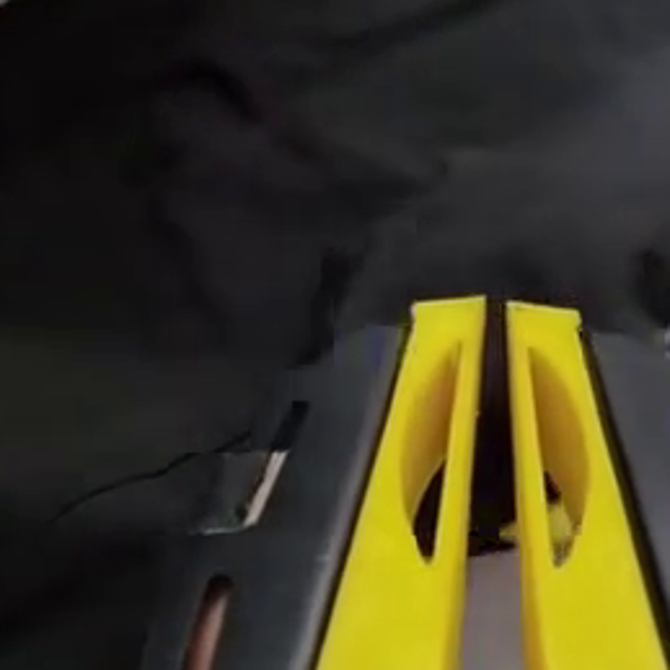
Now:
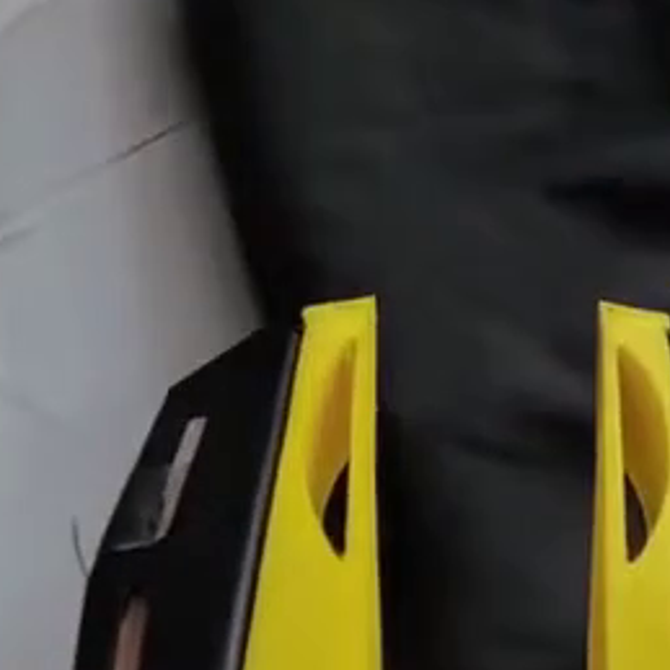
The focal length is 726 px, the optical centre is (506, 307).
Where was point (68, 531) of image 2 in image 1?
out of view
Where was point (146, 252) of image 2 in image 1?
out of view
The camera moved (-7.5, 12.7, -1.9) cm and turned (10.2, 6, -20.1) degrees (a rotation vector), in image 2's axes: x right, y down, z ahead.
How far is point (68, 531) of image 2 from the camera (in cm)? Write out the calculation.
Same point in image 1: out of view, so can't triangulate
Estimated depth ≈ 16.4 cm
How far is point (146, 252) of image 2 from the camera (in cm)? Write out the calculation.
Same point in image 1: out of view, so can't triangulate
Estimated depth ≈ 19.3 cm
